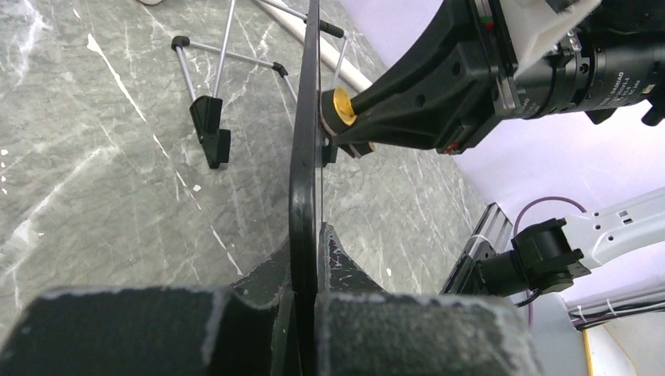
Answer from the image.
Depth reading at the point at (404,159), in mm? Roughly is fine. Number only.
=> 599
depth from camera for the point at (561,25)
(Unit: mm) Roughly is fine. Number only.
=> 153
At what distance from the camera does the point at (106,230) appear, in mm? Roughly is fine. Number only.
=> 239
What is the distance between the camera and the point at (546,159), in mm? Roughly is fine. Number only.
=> 703
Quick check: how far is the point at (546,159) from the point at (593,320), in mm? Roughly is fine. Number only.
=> 361
